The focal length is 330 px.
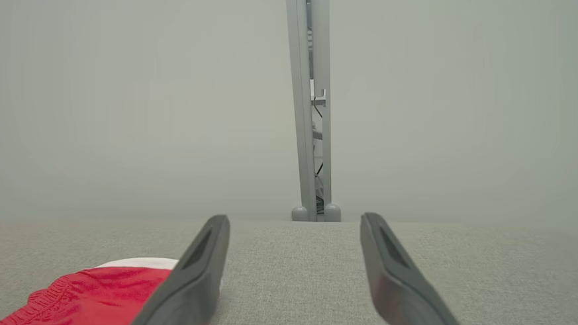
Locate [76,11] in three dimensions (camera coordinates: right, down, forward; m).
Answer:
(-0.419, -0.297, 0.663)

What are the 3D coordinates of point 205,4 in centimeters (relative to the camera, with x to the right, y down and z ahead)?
(-15.6, -29.2, 63.3)

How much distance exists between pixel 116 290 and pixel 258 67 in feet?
1.610

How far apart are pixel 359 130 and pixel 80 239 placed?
0.531 metres

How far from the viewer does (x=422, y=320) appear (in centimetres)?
6.5

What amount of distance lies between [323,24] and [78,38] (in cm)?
49.4

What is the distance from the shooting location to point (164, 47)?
670mm

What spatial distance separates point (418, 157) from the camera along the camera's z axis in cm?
68.5

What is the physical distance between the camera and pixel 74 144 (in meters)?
0.769

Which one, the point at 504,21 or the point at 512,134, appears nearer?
the point at 504,21

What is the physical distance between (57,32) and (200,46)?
0.303 metres

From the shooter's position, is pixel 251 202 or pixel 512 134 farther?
pixel 251 202

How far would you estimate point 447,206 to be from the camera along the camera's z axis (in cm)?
71.5

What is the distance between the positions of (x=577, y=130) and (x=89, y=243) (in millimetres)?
866

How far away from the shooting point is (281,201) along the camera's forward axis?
30.20 inches

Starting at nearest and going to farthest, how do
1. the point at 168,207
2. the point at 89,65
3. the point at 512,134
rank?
the point at 512,134, the point at 89,65, the point at 168,207

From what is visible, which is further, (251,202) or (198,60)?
(251,202)

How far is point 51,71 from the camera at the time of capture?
0.712m

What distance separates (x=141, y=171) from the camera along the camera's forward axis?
2.542ft

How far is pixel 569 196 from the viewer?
0.662m

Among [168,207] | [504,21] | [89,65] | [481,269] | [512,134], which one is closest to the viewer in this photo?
[481,269]

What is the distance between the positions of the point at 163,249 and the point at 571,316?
1.438 feet

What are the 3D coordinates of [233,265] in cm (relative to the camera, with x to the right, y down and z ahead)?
(-6.5, 11.9, 36.8)
